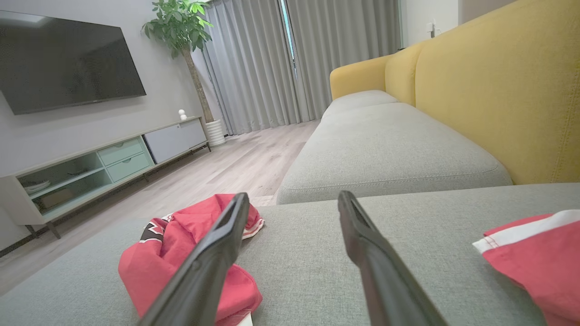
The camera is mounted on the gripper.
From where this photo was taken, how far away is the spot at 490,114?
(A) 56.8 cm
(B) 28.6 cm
A
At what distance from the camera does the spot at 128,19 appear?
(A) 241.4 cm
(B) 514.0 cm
A
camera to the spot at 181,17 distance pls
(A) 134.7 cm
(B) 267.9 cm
B
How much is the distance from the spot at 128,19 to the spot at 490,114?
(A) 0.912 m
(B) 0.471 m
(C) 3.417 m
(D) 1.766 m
C
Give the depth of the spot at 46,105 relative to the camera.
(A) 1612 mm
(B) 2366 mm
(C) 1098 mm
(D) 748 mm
A
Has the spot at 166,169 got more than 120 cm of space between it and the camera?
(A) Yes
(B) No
A
